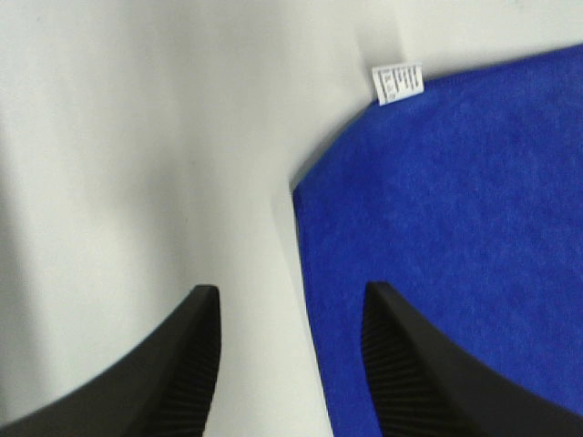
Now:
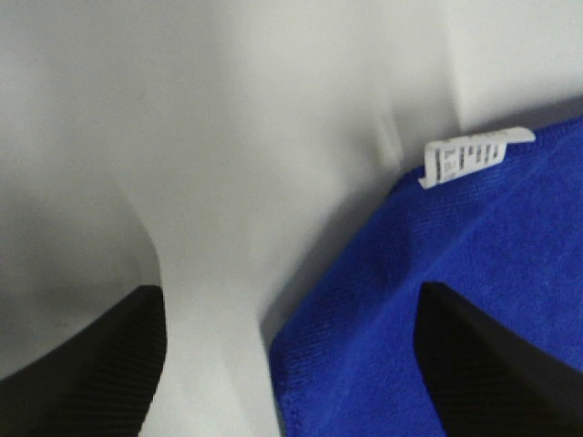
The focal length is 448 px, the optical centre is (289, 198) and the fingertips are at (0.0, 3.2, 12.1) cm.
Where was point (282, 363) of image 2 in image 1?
[299, 198]
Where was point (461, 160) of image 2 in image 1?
[396, 84]
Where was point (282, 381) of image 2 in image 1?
[300, 210]
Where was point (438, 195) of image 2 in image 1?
[388, 109]
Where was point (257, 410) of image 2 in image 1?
[287, 241]
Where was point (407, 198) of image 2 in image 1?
[371, 113]
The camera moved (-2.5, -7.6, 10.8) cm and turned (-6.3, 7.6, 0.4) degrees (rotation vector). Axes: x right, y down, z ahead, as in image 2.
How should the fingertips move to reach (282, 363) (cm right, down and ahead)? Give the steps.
Same point in image 1: (299, 198)
Lens distortion: small
Corrected for the turn = (299, 198) rotated by (6.3, -7.6, -0.4) degrees = (239, 148)
Disparity in y = 148 − 363 = -215 px
Pixels from centre = 148 − 198 = -50 px
Depth = (focal length × move down − pixels from centre × move ahead) ÷ disparity = (448 × (-7.6) − (-50) × 10.8) ÷ (-215) = (-3404.8 − (-540)) ÷ (-215) = -2864.8 ÷ (-215) = 13.3 cm
Right of the camera = (x − centre x) × depth ÷ focal length = (282 − 289) × 13.3 ÷ 448 = -0.2 cm
Down from the camera = (y − centre y) × depth ÷ focal length = (363 − 198) × 13.3 ÷ 448 = 4.9 cm
Offset = (right, down, depth) − fingertips = (-0.2, 4.9, 13.3) − (0.0, 3.2, 12.1) = (-0.2, 1.7, 1.2) cm
Between the fingers? no
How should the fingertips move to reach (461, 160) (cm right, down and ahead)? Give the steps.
Same point in image 1: (396, 84)
Lens distortion: small
Corrected for the turn = (396, 84) rotated by (6.3, -7.6, -0.4) degrees = (336, 32)
Disparity in y = 32 − 160 = -128 px
Pixels from centre = 32 − 198 = -166 px
Depth = (focal length × move down − pixels from centre × move ahead) ÷ disparity = (448 × (-7.6) − (-166) × 10.8) ÷ (-128) = (-3404.8 − (-1792.8)) ÷ (-128) = -1612 ÷ (-128) = 12.6 cm
Right of the camera = (x − centre x) × depth ÷ focal length = (461 − 289) × 12.6 ÷ 448 = 4.8 cm
Down from the camera = (y − centre y) × depth ÷ focal length = (160 − 198) × 12.6 ÷ 448 = -1.1 cm
Offset = (right, down, depth) − fingertips = (4.8, -1.1, 12.6) − (0.0, 3.2, 12.1) = (4.8, -4.3, 0.5) cm
Between the fingers? no
